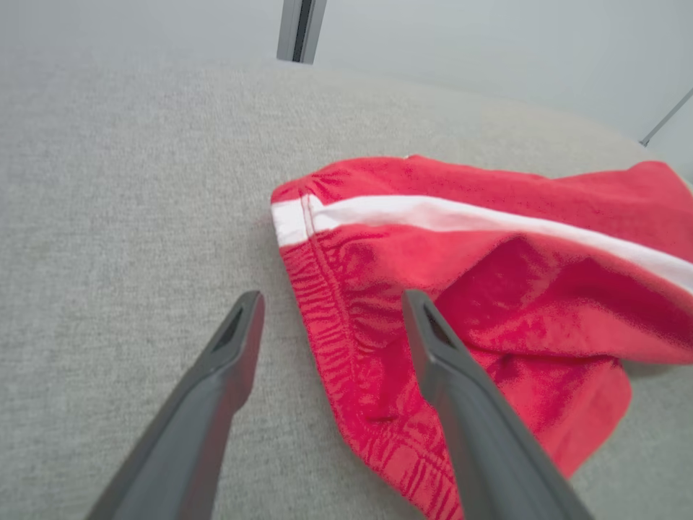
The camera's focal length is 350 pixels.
[request] what's the real distance the spot at pixel (315, 477) to the garment at pixel (494, 289)
I need it in cm. If it isn't there, say "skip".
[reply] around 10.5 centimeters
